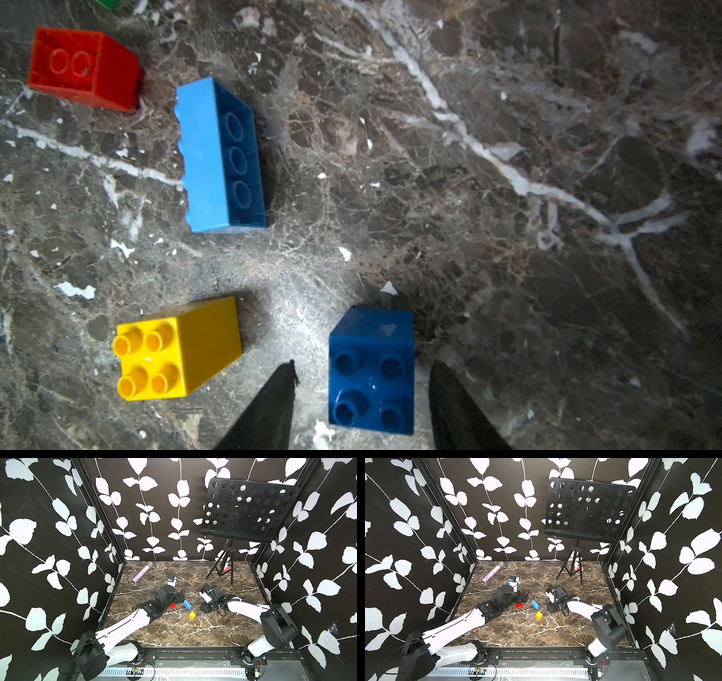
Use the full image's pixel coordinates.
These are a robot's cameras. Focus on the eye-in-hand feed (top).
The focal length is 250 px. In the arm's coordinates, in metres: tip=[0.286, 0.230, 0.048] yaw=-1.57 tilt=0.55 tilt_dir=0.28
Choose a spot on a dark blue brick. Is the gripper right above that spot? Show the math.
Dark blue brick: at (371, 370)
Where the gripper would land: (359, 375)
Error right in the image ~ 0.005 m
Error up in the image ~ 0.005 m
Image right, in the arm's axes = (cos(yaw), sin(yaw)) = (cos(-1.57), sin(-1.57)) = (0.001, -1.000)
Image up, in the arm's axes = (-sin(yaw), cos(yaw)) = (1.000, 0.001)
Move = error right * image right + error up * image up = 0.005 * (0.001, -1.000) + 0.005 * (1.000, 0.001) = (0.005, -0.005) m
Goal = tip + move = (0.286, 0.230) + (0.005, -0.005) = (0.291, 0.225) m
Distance to move = sqrt(0.005**2 + (-0.005)**2) = 0.007 m
Lined up (within 0.02 m)? 0.007 < 0.02, so yes
